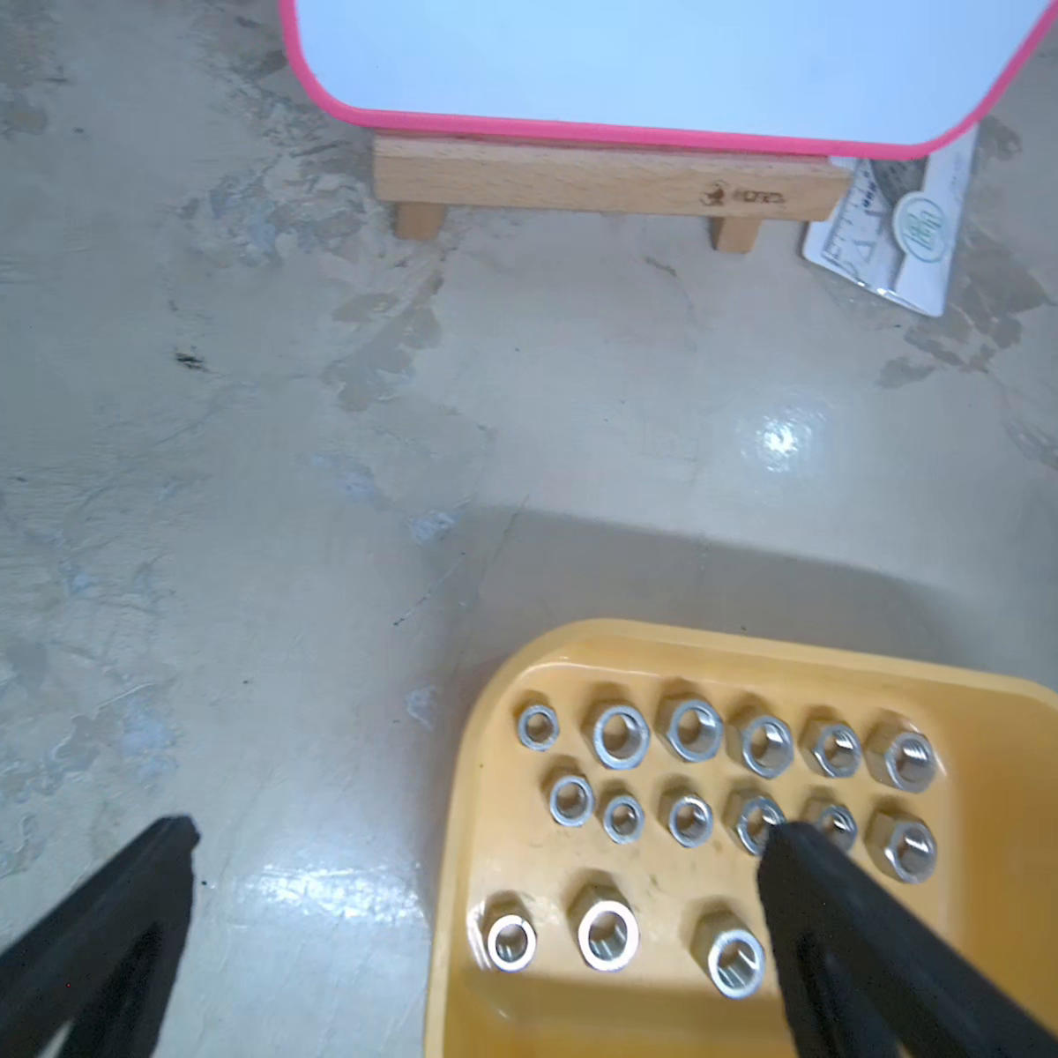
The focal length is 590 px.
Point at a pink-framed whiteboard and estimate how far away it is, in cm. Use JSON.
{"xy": [882, 78], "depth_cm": 21.4}
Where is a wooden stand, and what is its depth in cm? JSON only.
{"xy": [429, 170], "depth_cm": 21.4}
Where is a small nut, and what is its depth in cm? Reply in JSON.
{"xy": [899, 839], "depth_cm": 26.1}
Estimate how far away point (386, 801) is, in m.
0.236
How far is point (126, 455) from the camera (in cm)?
24.2
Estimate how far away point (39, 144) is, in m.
0.256
